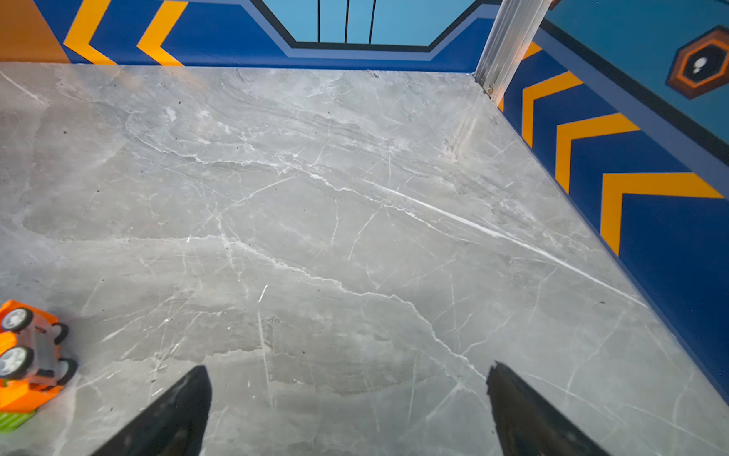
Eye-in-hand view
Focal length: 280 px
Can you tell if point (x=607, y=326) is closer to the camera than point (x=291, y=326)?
no
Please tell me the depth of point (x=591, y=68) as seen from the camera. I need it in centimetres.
31.6 cm
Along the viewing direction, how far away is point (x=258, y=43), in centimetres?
36.7 cm
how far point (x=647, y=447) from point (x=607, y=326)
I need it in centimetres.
6.4 cm
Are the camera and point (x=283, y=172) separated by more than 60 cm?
no
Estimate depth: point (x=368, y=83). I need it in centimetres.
36.2 cm
